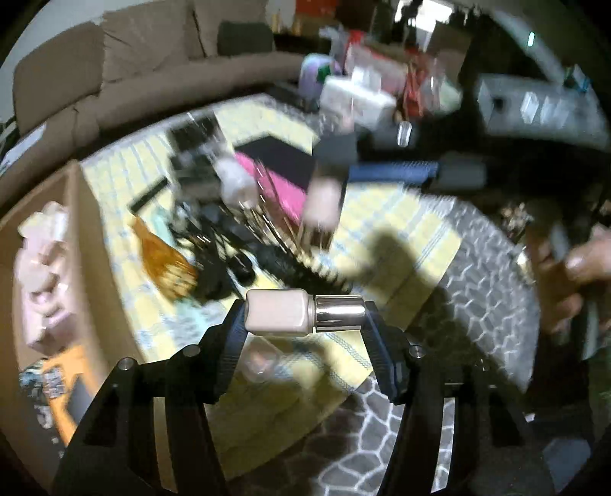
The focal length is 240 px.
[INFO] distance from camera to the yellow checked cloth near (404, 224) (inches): 13
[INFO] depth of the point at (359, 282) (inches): 10
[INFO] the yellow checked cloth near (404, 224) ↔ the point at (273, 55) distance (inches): 54
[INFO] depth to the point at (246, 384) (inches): 7
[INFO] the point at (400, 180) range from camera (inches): 5
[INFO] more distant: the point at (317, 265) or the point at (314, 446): point at (317, 265)
